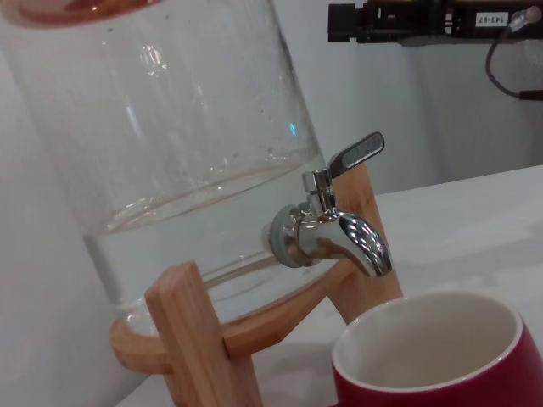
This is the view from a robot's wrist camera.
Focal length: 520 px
The lever handle at (356, 152) has a depth from the camera of 25.8 centimetres.
Looking through the camera, the spot at (51, 23) is about 26.1 centimetres away.
The distance separating the spot at (412, 156) and the lever handle at (356, 152) is roughly 90.2 centimetres.
Relative to the camera, the spot at (58, 335) is deeper than the spot at (110, 83) by 16.2 centimetres.
Of the spot at (54, 22) and the spot at (335, 148), the one with the larger depth is the spot at (335, 148).
